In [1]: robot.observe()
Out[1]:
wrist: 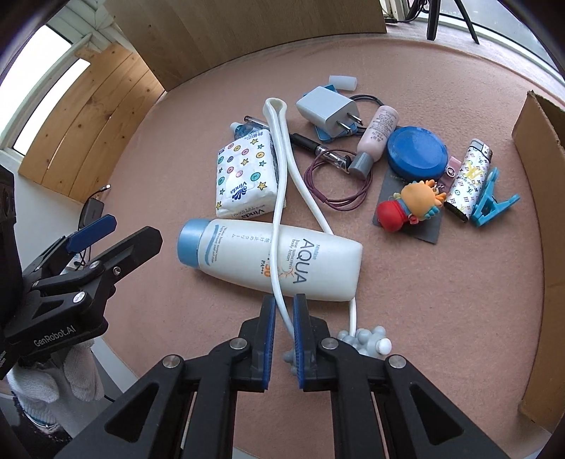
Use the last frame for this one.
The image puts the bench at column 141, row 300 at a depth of 0.205m.
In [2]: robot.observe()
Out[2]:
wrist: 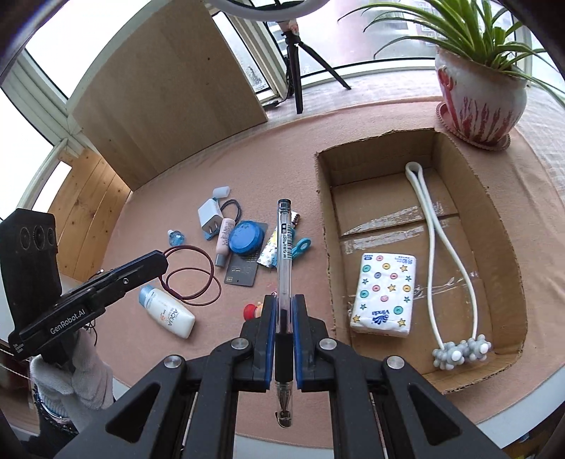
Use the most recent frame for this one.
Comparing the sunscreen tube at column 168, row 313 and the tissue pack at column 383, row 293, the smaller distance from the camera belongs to the tissue pack.
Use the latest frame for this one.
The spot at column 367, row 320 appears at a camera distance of 0.167m.
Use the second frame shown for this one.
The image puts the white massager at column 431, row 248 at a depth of 0.184m.
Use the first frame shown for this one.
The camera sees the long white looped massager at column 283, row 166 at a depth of 0.151m.
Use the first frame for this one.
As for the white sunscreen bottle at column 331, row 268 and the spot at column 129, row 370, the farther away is the spot at column 129, row 370.
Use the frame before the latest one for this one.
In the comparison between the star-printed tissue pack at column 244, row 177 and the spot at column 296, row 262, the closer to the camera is the spot at column 296, row 262.
